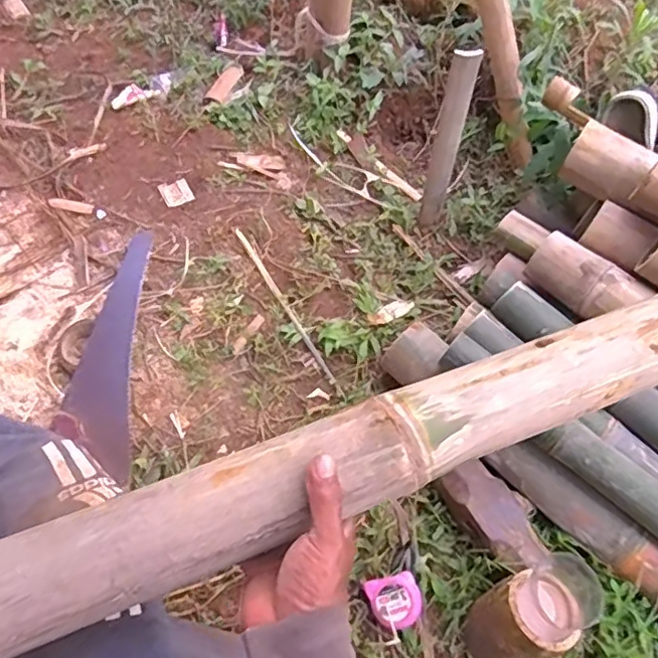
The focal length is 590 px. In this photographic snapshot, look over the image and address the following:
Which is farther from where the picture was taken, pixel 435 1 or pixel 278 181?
pixel 435 1

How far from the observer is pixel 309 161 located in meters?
1.14

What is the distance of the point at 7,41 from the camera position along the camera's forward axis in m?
1.32

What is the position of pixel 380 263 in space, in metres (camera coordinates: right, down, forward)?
(0.088, -0.111, 1.001)

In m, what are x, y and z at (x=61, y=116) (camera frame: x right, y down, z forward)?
(-0.526, -0.419, 1.165)

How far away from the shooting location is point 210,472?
0.45 metres

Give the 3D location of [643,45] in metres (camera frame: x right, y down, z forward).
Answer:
(0.534, -0.481, 1.004)

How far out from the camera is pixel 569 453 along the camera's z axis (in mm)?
699

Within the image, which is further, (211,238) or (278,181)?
(278,181)

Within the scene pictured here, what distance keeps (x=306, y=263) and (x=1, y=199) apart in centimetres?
55.2

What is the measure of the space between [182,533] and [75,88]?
1.09m

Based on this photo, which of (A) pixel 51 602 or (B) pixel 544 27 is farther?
(B) pixel 544 27

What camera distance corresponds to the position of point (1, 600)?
395mm

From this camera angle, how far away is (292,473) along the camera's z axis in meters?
0.44

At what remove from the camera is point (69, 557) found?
1.337ft

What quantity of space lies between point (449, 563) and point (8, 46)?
1.39 m

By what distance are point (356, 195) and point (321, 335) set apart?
1.050 ft

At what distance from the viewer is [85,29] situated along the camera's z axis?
4.475 feet

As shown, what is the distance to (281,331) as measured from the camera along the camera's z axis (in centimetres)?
91.3

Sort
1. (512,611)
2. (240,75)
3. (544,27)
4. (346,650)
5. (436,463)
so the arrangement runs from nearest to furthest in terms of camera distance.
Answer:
1. (346,650)
2. (436,463)
3. (512,611)
4. (544,27)
5. (240,75)

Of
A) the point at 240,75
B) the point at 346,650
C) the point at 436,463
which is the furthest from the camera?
the point at 240,75

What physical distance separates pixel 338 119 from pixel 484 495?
778 mm

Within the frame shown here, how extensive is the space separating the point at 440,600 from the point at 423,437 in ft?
1.17
